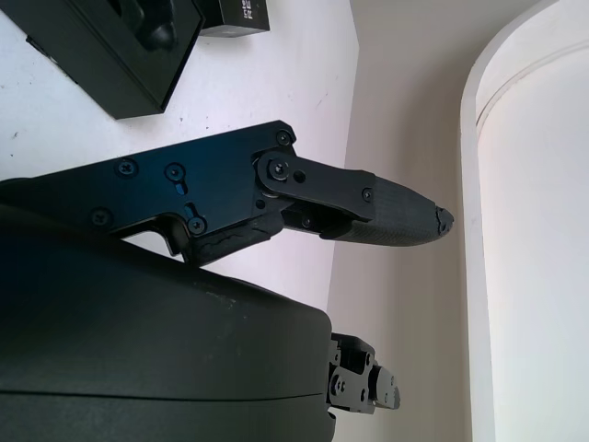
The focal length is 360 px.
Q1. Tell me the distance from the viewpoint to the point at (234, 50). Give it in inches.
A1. 14.5

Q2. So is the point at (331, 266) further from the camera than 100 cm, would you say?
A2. No.

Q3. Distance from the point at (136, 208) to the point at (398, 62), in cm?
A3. 100.9

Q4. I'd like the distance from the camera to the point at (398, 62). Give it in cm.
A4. 94.7

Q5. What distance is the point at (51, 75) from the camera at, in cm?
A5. 18.5

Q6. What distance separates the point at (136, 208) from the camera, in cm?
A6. 7.6

